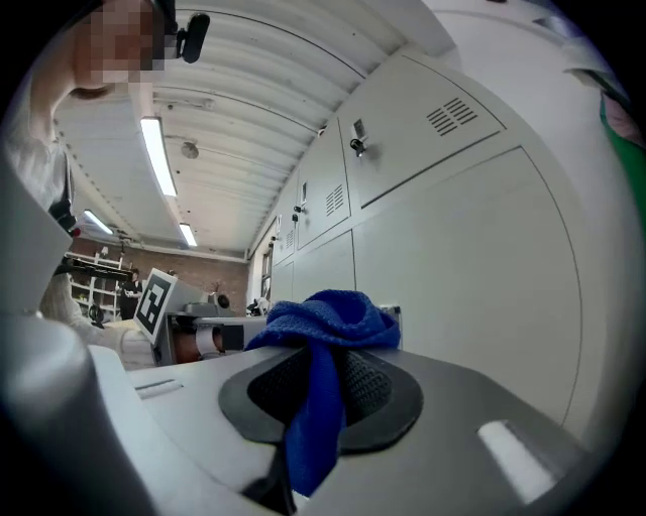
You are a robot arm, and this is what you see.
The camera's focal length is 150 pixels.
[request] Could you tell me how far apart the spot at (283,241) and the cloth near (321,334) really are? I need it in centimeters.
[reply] That's roughly 61.6 cm.
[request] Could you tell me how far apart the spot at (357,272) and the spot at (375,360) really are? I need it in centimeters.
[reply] That's roughly 20.7 cm.
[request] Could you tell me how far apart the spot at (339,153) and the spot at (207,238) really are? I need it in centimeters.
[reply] That's roughly 443.6 cm.
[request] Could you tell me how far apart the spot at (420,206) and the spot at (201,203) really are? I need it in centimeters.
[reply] That's roughly 318.2 cm.
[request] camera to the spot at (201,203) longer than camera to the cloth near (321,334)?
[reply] Yep.
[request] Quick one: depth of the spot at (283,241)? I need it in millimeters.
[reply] That's 663 mm.
